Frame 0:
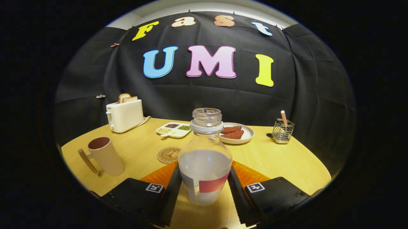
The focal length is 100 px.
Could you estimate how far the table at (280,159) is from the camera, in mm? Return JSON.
{"value_mm": 251}
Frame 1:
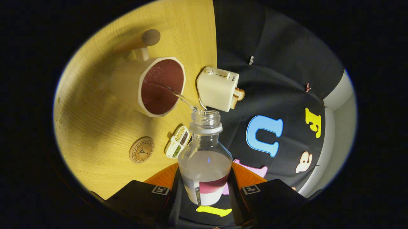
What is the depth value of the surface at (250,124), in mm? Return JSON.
{"value_mm": 688}
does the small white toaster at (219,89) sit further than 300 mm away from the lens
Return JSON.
{"value": true}
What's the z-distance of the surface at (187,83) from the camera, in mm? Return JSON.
{"value_mm": 371}
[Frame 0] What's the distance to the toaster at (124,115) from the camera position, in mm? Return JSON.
{"value_mm": 396}
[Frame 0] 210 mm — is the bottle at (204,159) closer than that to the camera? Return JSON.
{"value": true}
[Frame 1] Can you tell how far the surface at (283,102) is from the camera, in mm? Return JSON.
{"value_mm": 732}
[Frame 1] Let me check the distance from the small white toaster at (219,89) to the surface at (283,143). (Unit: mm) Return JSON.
{"value_mm": 695}
